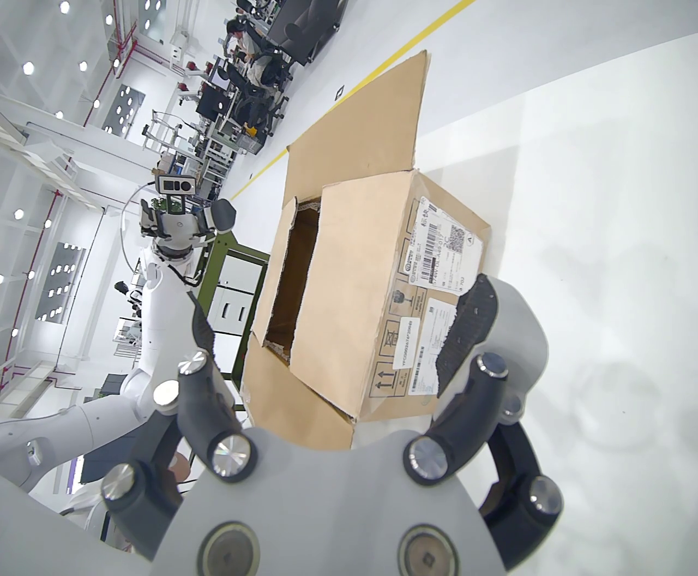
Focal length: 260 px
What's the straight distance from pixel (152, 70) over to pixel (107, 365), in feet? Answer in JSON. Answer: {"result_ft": 20.9}
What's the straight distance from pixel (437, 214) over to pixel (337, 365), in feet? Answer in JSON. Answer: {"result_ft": 0.6}
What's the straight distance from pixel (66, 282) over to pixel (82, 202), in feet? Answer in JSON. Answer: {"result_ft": 5.7}
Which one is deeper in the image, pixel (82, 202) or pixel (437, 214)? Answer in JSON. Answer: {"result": "pixel (82, 202)"}
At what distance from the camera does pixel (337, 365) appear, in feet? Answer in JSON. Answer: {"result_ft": 0.8}
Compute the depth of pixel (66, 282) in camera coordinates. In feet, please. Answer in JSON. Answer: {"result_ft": 16.4}
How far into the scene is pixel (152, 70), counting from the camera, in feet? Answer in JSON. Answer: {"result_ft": 17.0}
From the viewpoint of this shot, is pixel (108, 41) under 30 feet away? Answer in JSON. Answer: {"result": true}
